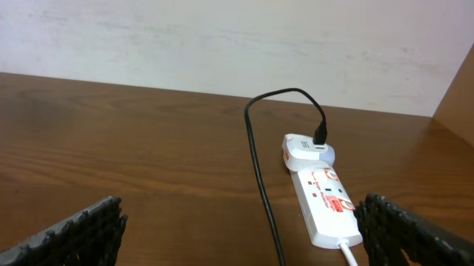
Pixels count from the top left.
* **the white adapter seen at column 326, row 204 distance from fingertips:** 245 millimetres
